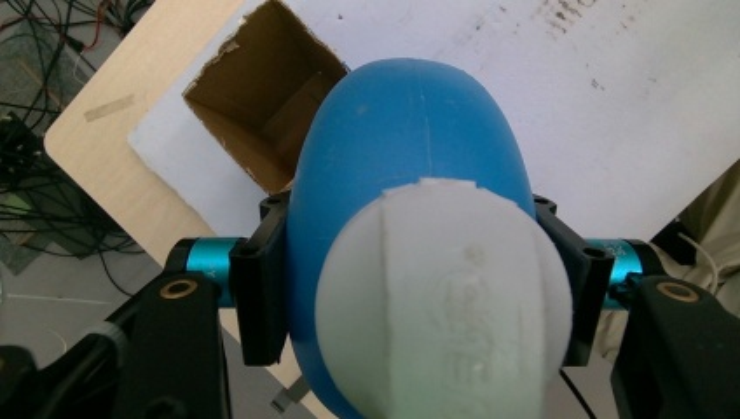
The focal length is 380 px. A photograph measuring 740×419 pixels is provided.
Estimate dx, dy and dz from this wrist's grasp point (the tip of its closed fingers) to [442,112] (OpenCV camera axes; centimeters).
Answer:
(0.8, -3.0, -2.4)

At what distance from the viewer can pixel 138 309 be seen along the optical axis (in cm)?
6.5

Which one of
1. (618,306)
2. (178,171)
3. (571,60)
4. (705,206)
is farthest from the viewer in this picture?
(705,206)

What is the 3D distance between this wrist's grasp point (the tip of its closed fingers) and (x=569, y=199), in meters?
0.365

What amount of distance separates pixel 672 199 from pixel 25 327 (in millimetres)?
1670

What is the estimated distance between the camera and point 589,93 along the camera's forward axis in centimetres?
40.3

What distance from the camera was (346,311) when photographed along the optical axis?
6.2 centimetres

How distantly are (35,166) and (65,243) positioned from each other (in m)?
0.247

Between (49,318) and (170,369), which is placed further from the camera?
(49,318)

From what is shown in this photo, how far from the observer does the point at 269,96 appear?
0.378 m

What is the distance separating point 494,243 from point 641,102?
450mm

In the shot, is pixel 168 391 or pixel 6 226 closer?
pixel 168 391

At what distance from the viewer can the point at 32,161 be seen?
1142 millimetres

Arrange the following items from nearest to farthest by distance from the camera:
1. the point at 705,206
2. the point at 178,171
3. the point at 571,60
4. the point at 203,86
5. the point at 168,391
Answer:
the point at 168,391
the point at 203,86
the point at 571,60
the point at 178,171
the point at 705,206

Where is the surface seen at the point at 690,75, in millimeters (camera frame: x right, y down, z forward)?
(337, -141, 395)

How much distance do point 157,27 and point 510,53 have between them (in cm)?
40.8

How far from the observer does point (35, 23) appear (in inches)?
45.34

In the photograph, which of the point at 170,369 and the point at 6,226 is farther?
the point at 6,226

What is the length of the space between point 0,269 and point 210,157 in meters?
1.255

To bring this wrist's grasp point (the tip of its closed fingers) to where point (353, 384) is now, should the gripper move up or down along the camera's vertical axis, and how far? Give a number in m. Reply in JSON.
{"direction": "down", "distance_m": 0.021}

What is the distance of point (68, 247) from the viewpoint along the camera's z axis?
1165mm

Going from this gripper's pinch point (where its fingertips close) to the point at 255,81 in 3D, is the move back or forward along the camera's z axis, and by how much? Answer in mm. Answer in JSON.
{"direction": "forward", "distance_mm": 218}

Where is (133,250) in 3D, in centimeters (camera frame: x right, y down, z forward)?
(-72.9, 12.6, 115.9)

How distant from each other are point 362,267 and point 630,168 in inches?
17.65

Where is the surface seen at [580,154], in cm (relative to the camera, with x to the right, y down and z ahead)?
(22.7, -6.0, 40.8)

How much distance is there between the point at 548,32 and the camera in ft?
1.315

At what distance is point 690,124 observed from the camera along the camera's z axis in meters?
0.399
